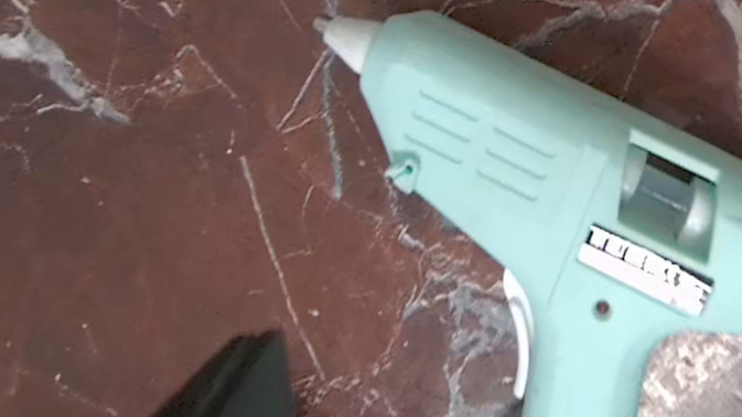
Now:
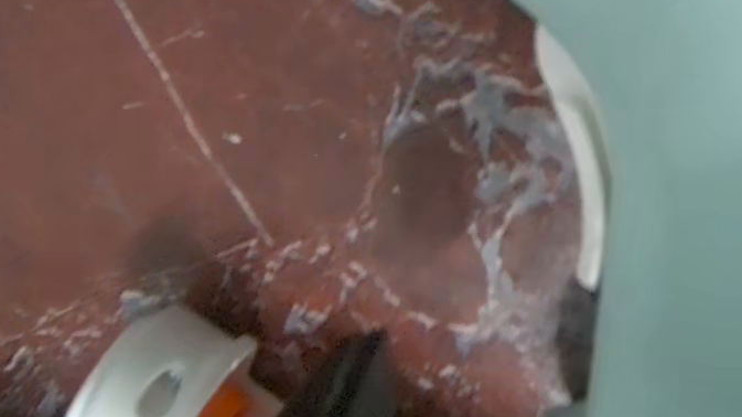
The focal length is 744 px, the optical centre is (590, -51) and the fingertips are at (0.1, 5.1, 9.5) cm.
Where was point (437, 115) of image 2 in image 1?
[434, 302]
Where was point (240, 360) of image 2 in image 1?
out of view
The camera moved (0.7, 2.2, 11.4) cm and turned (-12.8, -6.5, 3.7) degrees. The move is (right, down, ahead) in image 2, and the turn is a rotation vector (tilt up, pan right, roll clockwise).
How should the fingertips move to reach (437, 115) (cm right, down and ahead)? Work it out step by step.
In image 1: (434, 302)
Lens distortion: small
With the camera's turn undone = (434, 302) rotated by (12.8, 6.5, -3.7) degrees = (545, 117)
Shift in x = 545 - 437 = 108 px
Pixels from centre = 545 - 590 = -45 px
Depth = (focal length * move right - pixels from centre * move ahead) / shift = (744 * 0.7 - (-45) * 11.4) / 108 = (520.8 - (-513)) / 108 = 1033.8 / 108 = 9.6 cm
Right of the camera = (x - centre x) * depth / focal length = (437 - 590) * 9.6 / 744 = -2.0 cm
Down from the camera = (y - centre y) * depth / focal length = (115 - (-51)) * 9.6 / 744 = 2.1 cm
From the fingertips = (right, down, depth) - fingertips = (-2.0, 2.1, 9.6) - (0.1, 5.1, 9.5) = (-2.1, -3.0, 0.1) cm
If I closed now, would that point be between the fingertips? no
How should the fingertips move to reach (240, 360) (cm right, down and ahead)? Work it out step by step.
In image 1: out of view, so can't triangulate
Depth by eye: about 11.4 cm
Right of the camera: about -5.4 cm
Down from the camera: about 5.9 cm
From the fingertips = (right, down, depth) - fingertips = (-5.4, 5.9, 11.4) - (0.1, 5.1, 9.5) = (-5.5, 0.8, 1.9) cm
If I closed now, would that point be between the fingertips? no
